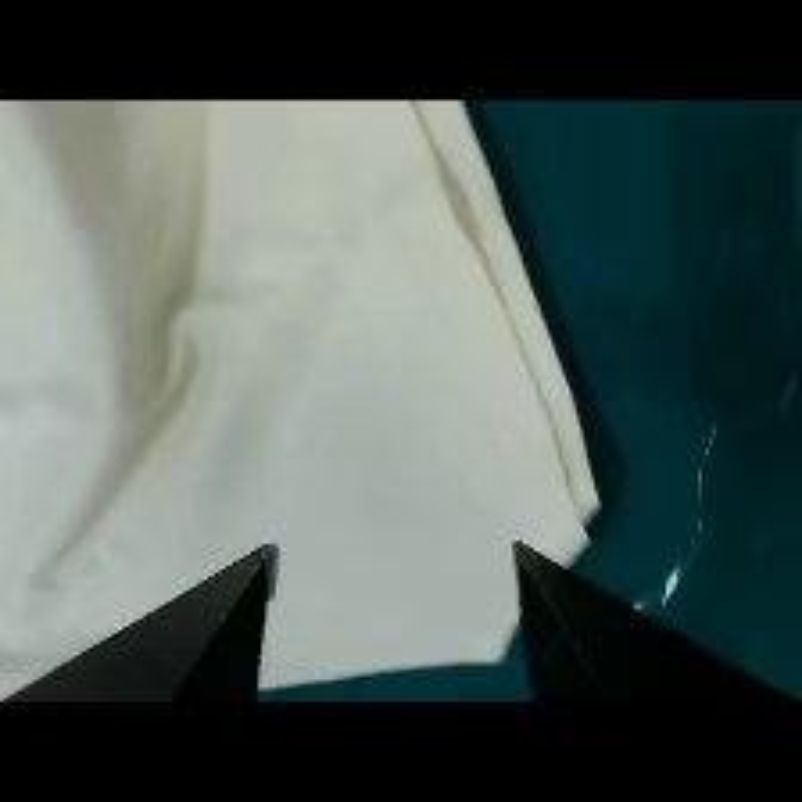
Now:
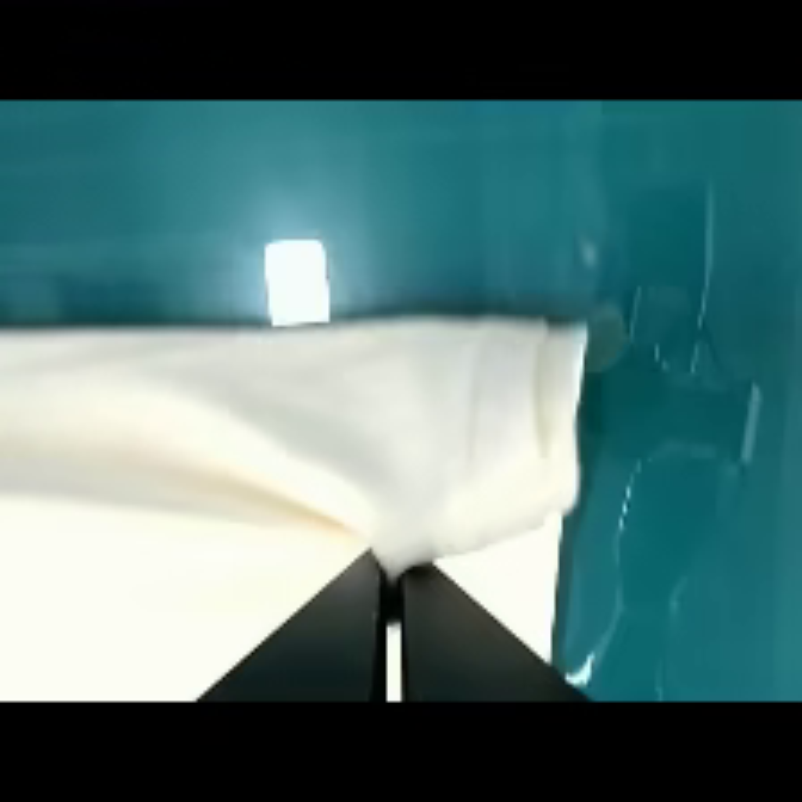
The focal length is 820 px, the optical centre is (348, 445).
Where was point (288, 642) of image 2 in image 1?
on the gripper
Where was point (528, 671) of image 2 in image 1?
on the gripper
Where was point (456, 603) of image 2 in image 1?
on the gripper
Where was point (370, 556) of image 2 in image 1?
on the gripper
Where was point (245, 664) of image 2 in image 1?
on the gripper
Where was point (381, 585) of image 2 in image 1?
on the gripper
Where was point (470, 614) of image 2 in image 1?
on the gripper
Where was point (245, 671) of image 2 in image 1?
on the gripper
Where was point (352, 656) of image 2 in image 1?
on the gripper
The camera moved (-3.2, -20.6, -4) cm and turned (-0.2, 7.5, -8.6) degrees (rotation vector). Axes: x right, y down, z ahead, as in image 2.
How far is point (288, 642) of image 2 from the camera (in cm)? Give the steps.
Same point in image 1: it moves with the camera, so can't triangulate
Depth ≈ 12.0 cm
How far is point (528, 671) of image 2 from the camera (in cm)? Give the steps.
Same point in image 1: it moves with the camera, so can't triangulate
Depth ≈ 11.0 cm
